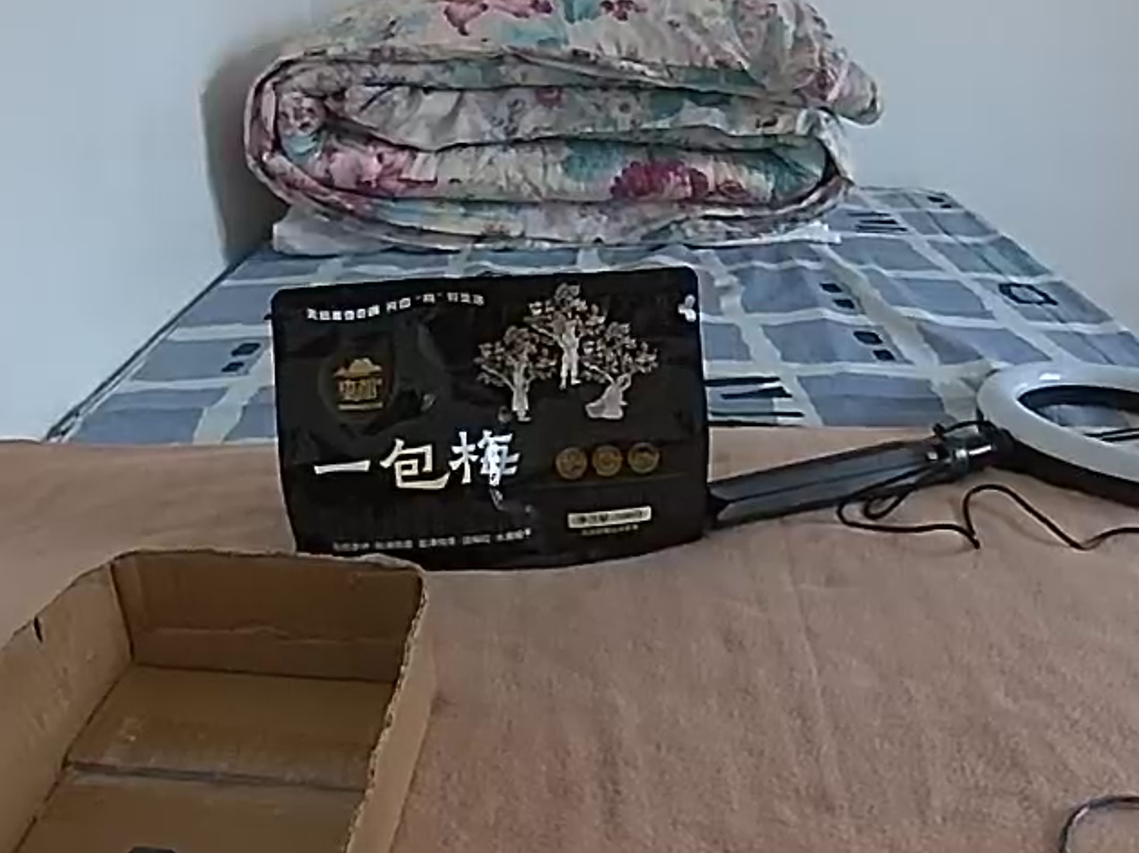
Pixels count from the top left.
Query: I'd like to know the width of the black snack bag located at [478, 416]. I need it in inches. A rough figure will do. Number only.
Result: 6
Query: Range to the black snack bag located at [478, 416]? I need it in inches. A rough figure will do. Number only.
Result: 23
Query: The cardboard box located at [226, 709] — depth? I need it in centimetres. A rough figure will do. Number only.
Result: 47
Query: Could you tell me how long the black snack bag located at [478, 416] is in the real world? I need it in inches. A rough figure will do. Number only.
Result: 9
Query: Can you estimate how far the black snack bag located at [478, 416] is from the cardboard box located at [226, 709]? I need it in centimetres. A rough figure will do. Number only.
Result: 21
